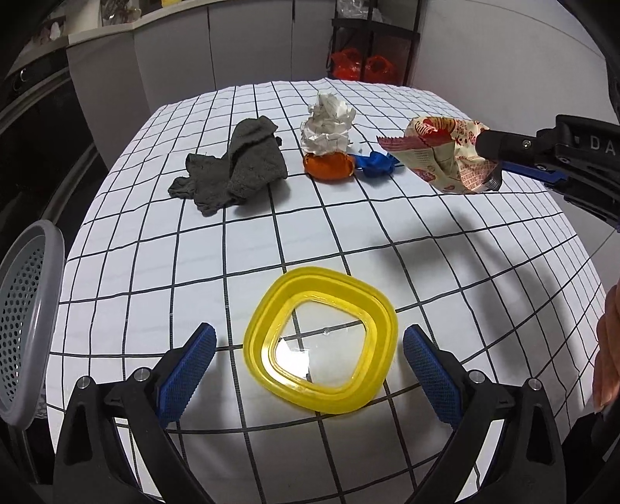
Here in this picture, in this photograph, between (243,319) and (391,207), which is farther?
(391,207)

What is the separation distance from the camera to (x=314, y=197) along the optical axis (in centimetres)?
18.8

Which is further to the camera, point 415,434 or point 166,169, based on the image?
point 166,169

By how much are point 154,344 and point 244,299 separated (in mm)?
66

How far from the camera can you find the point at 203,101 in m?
0.34

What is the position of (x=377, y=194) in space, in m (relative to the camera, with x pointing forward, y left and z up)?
(0.194, -0.058, 0.057)

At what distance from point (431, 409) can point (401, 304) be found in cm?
6.8

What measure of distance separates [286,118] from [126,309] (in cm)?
29.0

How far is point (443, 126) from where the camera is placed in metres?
0.10

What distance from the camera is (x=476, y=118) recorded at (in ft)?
1.43

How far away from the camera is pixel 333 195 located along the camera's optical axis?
190mm

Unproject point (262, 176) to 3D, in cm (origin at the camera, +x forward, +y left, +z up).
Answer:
(15.9, 3.4, 5.9)

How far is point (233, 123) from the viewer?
0.27 metres

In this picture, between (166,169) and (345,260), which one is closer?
(345,260)

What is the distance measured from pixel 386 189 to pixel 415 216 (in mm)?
37

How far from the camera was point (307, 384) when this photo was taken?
0.11 metres

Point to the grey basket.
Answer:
[27, 321]

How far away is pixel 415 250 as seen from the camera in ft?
0.53
